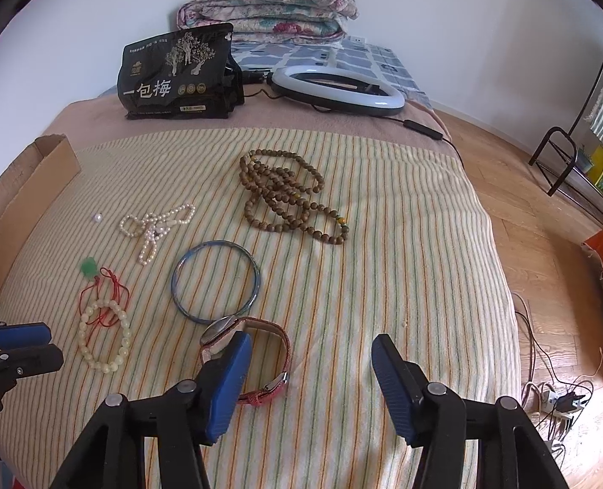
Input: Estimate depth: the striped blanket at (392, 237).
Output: 226 mm
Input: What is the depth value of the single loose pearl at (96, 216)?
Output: 214 mm
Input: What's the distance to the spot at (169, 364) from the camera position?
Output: 149 mm
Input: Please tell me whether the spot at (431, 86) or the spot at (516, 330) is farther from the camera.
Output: the spot at (431, 86)
